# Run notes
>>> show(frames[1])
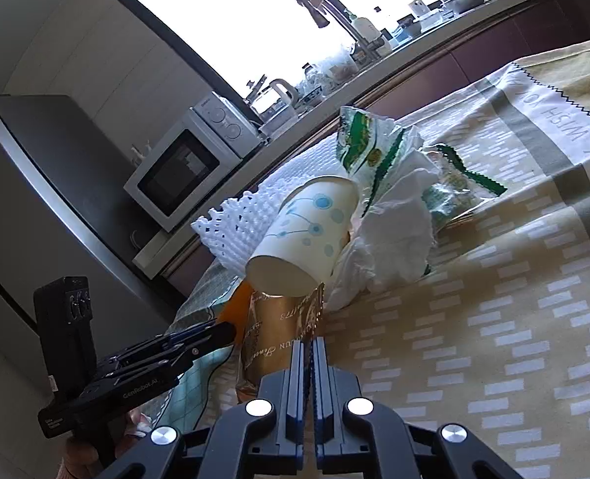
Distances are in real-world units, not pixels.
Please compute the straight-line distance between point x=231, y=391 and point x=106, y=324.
About 839 millimetres.

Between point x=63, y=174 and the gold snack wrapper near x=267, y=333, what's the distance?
It's about 1034 millimetres.

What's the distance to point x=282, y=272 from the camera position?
Somewhere near 174 millimetres.

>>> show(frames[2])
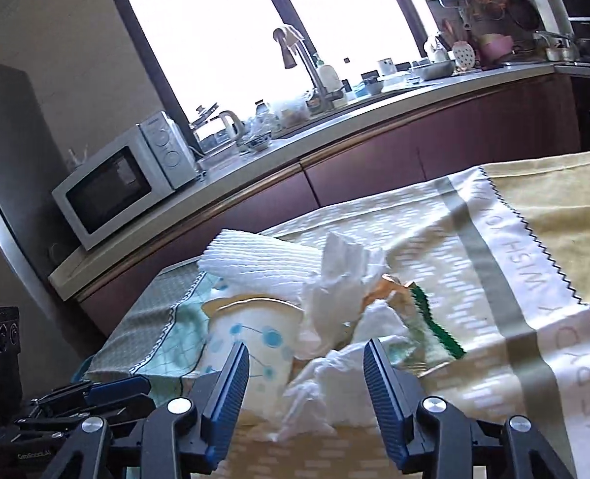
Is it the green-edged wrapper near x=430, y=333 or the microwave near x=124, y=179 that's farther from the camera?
I think the microwave.

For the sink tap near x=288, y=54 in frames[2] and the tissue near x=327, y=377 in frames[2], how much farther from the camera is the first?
Just about 777 millimetres.

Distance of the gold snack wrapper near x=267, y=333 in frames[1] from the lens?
That's 167 millimetres.

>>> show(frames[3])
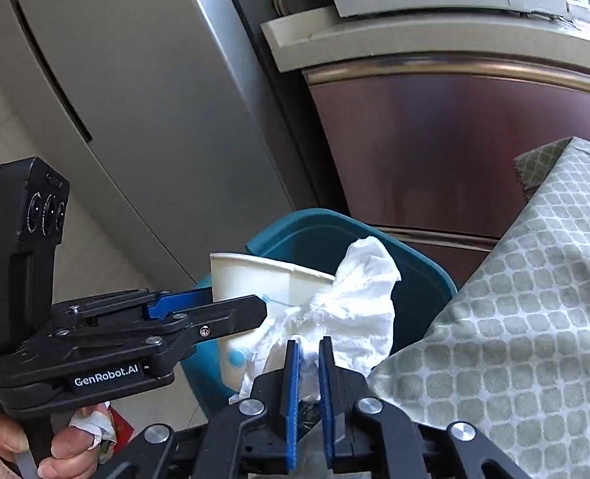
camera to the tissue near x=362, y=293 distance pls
I'd say 120 millimetres.

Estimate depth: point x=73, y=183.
The depth is 837 millimetres.

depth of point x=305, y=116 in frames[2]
Somewhere near 1151 millimetres.

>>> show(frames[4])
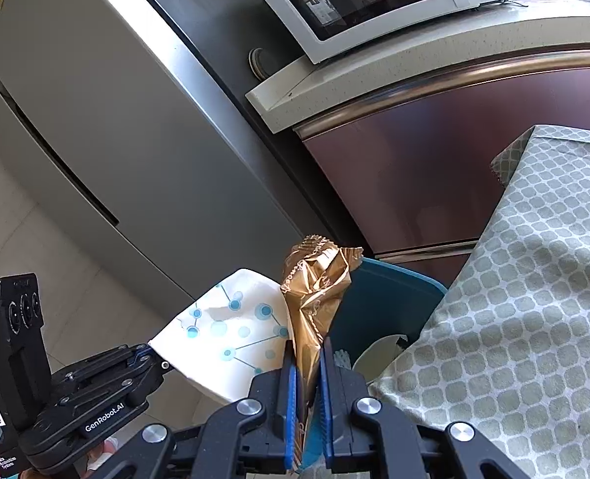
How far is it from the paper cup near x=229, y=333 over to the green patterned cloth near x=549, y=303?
About 179 millimetres.

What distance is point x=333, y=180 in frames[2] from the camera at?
It's roughly 762 millimetres from the lens.

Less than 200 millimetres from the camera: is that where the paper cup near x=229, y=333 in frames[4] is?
yes

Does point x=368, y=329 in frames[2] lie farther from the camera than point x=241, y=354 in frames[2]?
yes

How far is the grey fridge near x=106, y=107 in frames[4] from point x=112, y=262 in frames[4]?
I'd say 676 millimetres.

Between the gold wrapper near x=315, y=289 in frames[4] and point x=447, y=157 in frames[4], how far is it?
It comes to 402 millimetres.

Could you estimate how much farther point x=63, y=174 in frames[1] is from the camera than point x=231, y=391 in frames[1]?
598 millimetres behind.

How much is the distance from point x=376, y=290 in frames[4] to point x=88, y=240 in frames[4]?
That's roughly 1005 millimetres.

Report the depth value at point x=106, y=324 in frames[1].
Looks like 799 millimetres.

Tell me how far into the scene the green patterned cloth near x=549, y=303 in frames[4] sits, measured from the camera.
Looks like 110 millimetres.

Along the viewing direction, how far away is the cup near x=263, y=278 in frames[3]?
Depth: 165 millimetres.

